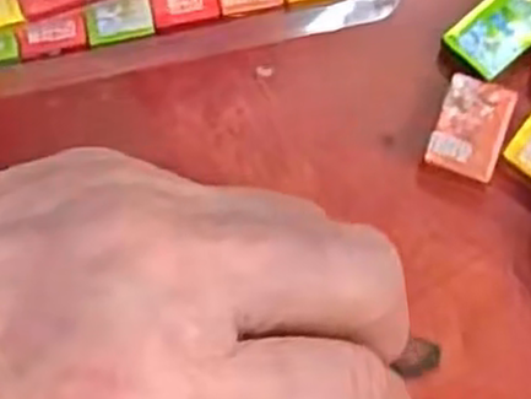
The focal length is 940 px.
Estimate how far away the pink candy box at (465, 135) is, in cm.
22.8
